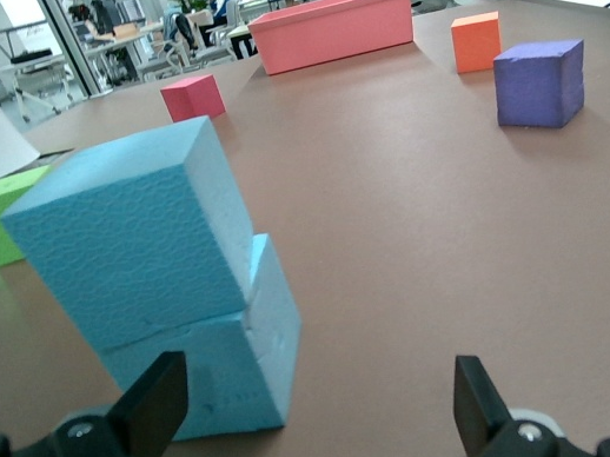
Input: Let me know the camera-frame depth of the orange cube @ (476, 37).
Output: Maybe 0.602 m.
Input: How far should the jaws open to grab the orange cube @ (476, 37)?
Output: Approximately 0.060 m.
